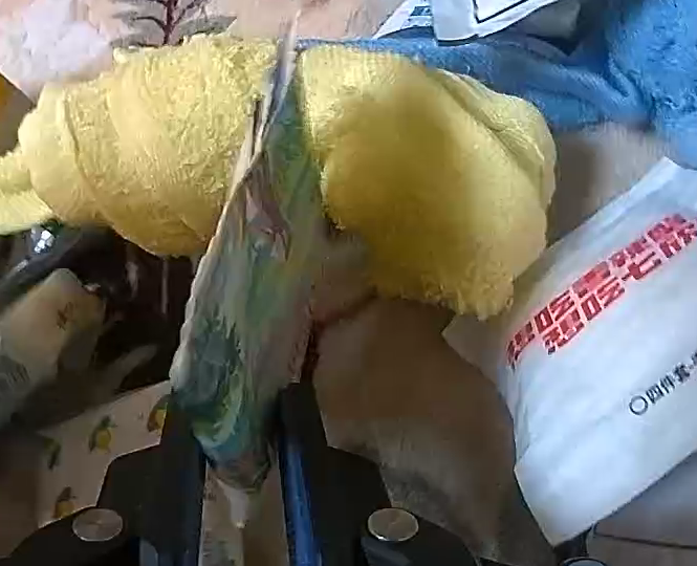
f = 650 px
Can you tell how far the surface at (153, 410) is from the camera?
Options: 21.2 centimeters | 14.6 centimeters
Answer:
14.6 centimeters
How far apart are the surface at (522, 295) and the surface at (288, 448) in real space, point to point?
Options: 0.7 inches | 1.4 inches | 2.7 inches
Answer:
2.7 inches
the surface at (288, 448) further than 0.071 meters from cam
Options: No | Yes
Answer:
Yes
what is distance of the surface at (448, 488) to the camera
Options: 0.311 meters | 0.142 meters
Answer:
0.142 meters
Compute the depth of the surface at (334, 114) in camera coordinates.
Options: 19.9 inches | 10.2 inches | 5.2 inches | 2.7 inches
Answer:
5.2 inches
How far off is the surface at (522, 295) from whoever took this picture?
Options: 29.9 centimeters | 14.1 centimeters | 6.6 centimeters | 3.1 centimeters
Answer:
14.1 centimeters
